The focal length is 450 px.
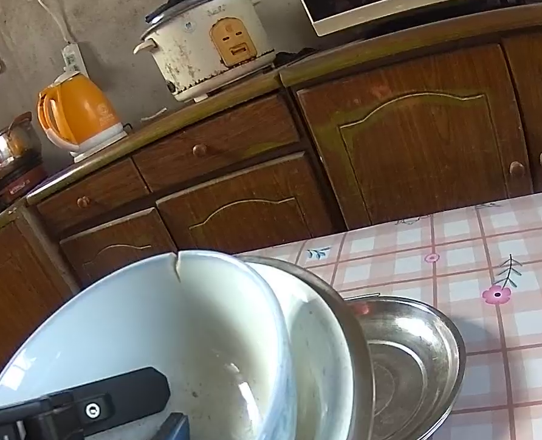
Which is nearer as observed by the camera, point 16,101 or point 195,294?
point 195,294

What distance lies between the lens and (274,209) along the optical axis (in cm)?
90.3

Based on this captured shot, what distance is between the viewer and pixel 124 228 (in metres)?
1.037

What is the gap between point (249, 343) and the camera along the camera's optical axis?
140mm

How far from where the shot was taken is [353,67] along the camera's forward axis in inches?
28.45

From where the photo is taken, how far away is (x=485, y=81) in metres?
0.656

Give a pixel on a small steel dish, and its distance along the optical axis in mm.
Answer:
(412, 371), 370 mm

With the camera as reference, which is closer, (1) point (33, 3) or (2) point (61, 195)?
(2) point (61, 195)

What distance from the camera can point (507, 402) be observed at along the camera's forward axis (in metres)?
0.301

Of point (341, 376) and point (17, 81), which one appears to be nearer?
point (341, 376)

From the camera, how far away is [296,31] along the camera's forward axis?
117.2 cm

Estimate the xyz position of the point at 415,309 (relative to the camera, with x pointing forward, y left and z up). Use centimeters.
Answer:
(40.8, -13.8, -8.1)

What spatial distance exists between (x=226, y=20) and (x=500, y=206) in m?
0.674

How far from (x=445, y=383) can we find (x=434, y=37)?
55.0 cm

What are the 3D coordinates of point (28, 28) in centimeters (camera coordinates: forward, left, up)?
(138.0, 85.1, 74.6)

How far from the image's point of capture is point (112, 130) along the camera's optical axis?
3.703ft

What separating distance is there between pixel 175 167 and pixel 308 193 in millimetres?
280

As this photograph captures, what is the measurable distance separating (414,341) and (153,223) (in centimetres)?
73.7
